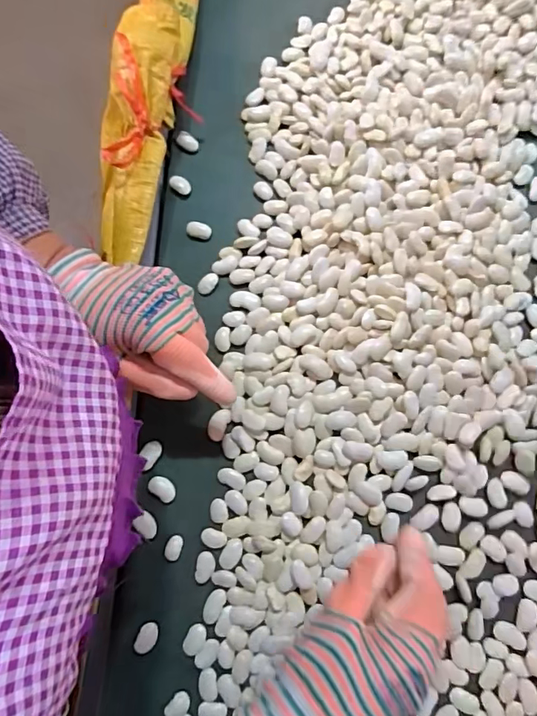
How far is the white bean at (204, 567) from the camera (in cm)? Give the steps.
Edge pixels: (208, 551), (202, 584)
Real size ≈ 2.6 cm
Size in the image = √((208 - 202)² + (584 - 551)²) = 34 px
Focal length ≈ 470 px
Depth = focal length × real size / size in the image = 470 × 2.6 / 34 = 35.9 cm
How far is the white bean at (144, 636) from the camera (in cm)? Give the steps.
Edge pixels: (153, 622), (139, 654)
Real size ≈ 2.7 cm
Size in the image = √((153 - 139)² + (654 - 622)²) = 35 px
Depth = focal length × real size / size in the image = 470 × 2.7 / 35 = 36.3 cm
